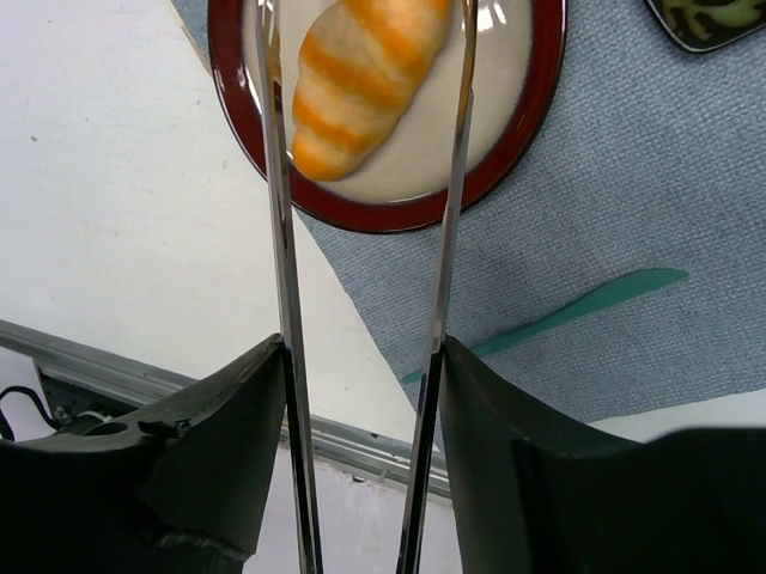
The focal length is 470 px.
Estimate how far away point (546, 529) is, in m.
0.059
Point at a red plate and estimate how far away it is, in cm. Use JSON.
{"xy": [394, 217], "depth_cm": 28.6}
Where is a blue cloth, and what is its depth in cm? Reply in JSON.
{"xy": [622, 178], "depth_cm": 24.3}
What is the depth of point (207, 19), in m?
0.274
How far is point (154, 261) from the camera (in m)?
0.400
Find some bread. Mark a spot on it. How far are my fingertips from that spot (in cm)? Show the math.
Where the fingertips would meet: at (363, 346), depth ~ 14.9 cm
Bread: at (359, 72), depth ~ 23.3 cm
Forward = object depth - fingertip depth = 23.3 - 14.9 = 8.4 cm
Right of the fingertips ~ -0.6 cm
Down from the fingertips ~ -12.7 cm
Distance = sqrt(forward**2 + right**2 + down**2) = sqrt(8.4**2 + (-0.6)**2 + (-12.7)**2) = 15.2 cm
